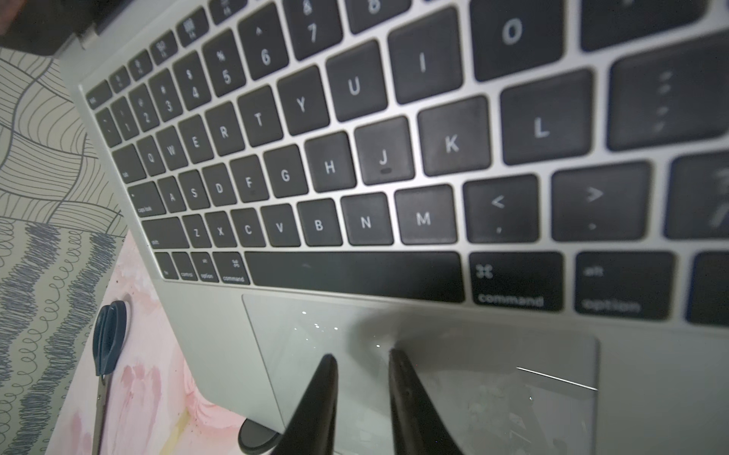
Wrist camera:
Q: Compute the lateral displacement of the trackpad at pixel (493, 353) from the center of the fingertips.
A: Right by 1.6 inches.
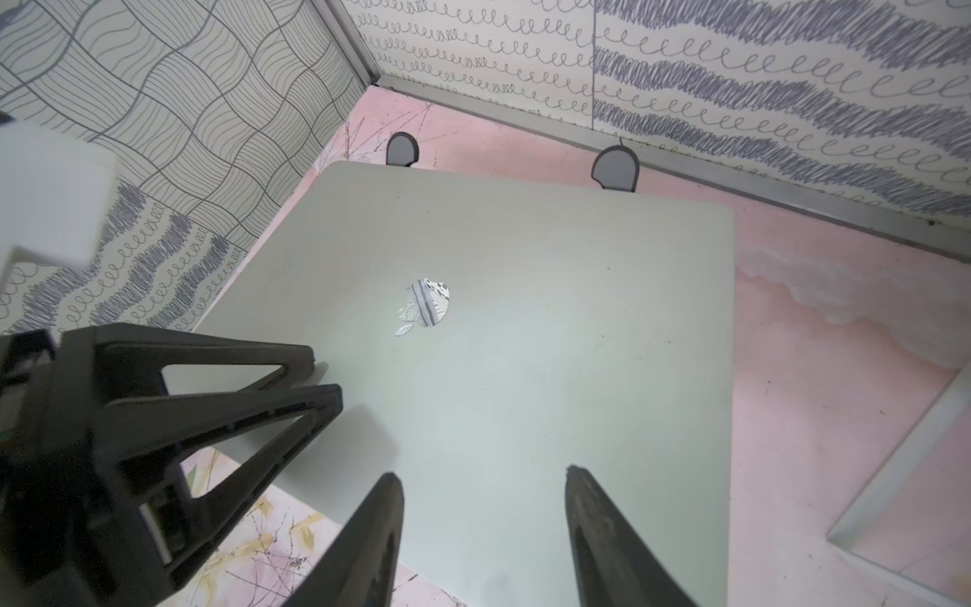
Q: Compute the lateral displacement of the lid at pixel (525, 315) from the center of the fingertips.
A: Right by 0.9 inches.
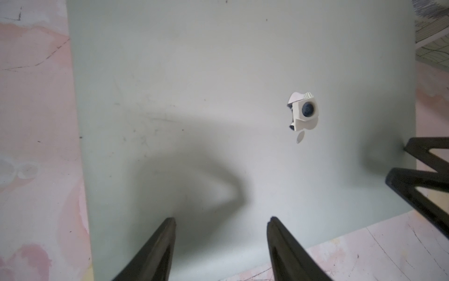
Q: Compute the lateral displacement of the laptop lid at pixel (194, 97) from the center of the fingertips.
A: Left by 0.7 inches.
